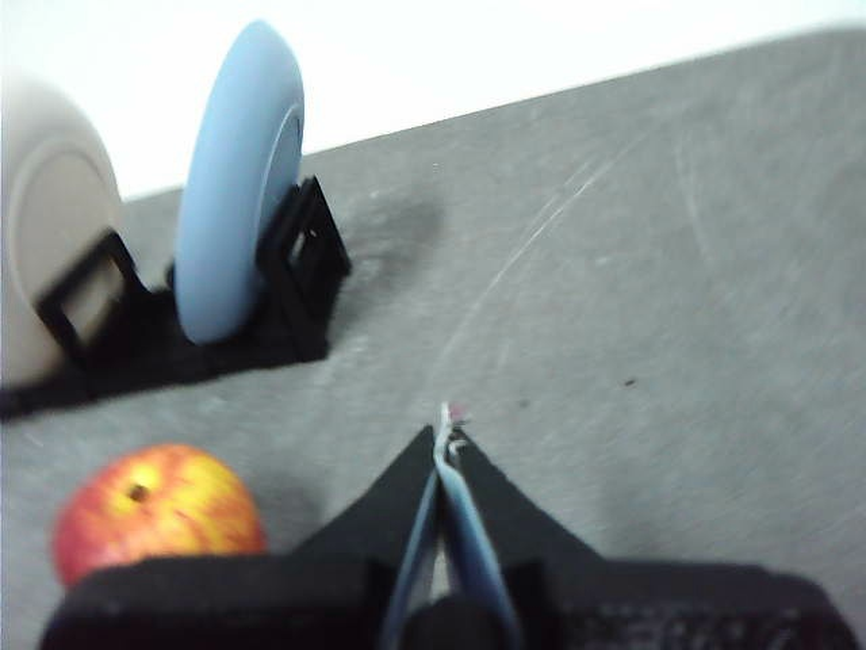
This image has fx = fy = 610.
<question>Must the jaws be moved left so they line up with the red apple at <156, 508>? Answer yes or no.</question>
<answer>yes</answer>
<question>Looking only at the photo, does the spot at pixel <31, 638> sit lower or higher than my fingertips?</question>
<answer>In the photo, the spot at pixel <31, 638> appears lower than the fingertips.</answer>
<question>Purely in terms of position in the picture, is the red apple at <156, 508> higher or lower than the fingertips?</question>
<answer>In the picture, the red apple at <156, 508> appears lower than the fingertips.</answer>
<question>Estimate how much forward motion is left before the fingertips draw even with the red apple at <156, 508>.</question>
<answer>Around 7.0 cm forward.</answer>
